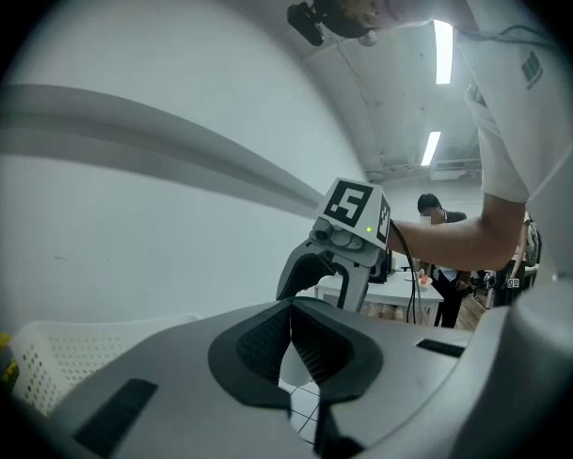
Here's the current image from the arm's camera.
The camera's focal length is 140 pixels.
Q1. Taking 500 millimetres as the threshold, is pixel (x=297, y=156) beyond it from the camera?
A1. yes

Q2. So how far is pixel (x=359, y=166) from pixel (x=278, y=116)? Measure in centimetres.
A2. about 250.4 centimetres

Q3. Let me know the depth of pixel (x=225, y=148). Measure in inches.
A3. about 18.2 inches

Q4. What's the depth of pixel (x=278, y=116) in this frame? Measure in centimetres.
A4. about 63.3 centimetres

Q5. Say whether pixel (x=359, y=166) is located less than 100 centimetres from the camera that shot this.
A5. no

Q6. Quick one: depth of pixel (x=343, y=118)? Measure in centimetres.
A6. about 185.1 centimetres

